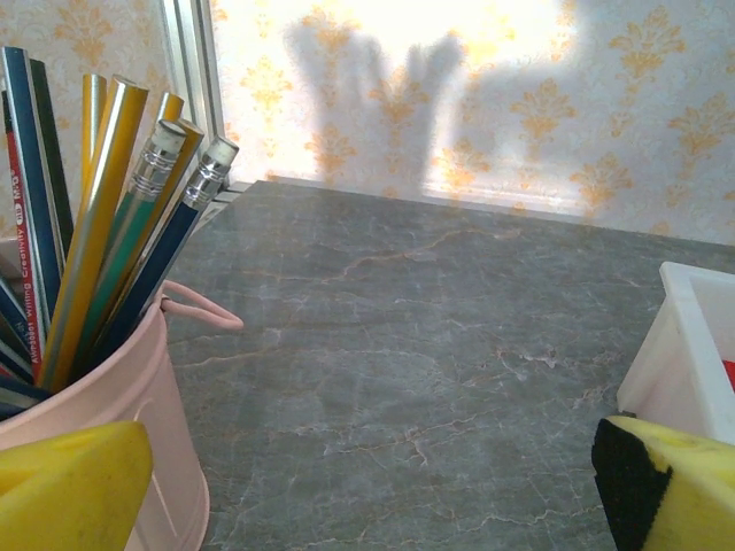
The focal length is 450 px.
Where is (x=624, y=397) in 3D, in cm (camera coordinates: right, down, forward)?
(14.8, 6.9, 25.3)

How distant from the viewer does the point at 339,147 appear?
1.638 ft

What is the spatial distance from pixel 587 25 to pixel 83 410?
46.0 centimetres

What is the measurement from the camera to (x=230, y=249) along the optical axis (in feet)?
1.25

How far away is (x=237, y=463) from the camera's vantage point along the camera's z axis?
214 millimetres

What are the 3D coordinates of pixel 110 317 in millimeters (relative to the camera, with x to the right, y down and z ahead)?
(-70, 11, 125)

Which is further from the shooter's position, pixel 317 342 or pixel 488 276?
pixel 488 276

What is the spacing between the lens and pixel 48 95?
15.2cm

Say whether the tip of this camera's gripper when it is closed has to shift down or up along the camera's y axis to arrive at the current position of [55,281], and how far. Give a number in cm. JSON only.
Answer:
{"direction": "up", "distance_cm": 3.3}

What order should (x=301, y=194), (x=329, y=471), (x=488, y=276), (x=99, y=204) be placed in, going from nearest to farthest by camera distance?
(x=99, y=204) < (x=329, y=471) < (x=488, y=276) < (x=301, y=194)

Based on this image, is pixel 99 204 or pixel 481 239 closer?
pixel 99 204

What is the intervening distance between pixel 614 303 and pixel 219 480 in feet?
0.97

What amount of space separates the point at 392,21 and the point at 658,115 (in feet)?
0.86

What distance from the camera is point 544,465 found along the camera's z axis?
0.22m

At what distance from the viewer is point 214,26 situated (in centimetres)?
46.4

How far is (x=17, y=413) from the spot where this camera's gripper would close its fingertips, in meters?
0.08

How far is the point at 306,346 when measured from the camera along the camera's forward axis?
0.28m

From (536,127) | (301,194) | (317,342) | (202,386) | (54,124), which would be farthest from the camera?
(301,194)

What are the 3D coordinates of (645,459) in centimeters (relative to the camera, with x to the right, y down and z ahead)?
(4.8, 3.1, 7.6)

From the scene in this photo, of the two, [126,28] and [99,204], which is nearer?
[99,204]

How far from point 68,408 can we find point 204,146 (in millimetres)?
450

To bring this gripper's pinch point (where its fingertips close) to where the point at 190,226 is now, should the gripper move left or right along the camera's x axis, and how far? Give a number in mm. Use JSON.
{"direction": "left", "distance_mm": 48}

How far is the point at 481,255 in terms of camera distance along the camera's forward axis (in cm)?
39.0

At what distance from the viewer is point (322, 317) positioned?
0.31 metres

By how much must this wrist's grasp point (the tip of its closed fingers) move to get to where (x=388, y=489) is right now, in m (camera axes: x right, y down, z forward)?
(0.011, 0.063, 0.113)

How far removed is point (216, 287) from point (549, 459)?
244mm

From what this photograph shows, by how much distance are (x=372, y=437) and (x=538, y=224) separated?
0.998ft
